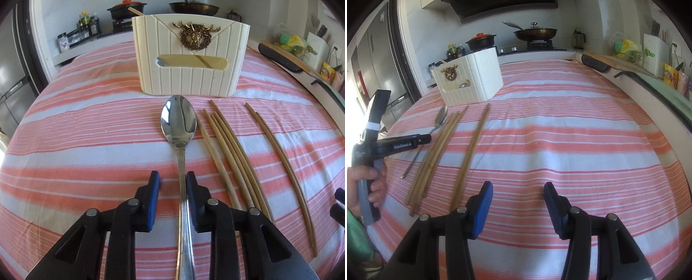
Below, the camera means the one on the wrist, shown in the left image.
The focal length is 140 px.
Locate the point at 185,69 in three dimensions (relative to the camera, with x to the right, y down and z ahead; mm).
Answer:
(18, -96, 171)

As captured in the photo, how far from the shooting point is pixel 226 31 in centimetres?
12.2

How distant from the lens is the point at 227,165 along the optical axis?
13.3 centimetres

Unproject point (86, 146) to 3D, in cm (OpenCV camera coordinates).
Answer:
(-10.5, 0.8, 14.5)

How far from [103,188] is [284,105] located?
32.7 centimetres

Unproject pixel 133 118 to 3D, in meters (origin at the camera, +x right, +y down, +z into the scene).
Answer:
(-0.050, -0.027, 0.173)

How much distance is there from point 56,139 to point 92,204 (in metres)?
0.122

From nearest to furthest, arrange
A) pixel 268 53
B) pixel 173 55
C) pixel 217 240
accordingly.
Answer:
pixel 217 240 < pixel 173 55 < pixel 268 53

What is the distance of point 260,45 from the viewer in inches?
16.75

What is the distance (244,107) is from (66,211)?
27.0 centimetres

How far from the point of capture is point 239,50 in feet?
0.460

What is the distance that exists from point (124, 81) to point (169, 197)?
222mm

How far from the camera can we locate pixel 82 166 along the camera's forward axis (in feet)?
0.422

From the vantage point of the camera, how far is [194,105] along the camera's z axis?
0.188 meters

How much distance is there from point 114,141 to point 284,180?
205mm

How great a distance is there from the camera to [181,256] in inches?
3.11

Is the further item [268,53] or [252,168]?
[268,53]

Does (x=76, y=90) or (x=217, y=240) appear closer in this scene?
(x=217, y=240)

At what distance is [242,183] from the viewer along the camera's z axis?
116mm

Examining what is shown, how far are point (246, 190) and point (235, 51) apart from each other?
0.168m

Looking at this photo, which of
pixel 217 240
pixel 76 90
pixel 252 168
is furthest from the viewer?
pixel 76 90

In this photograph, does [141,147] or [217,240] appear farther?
[141,147]

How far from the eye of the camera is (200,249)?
83 millimetres
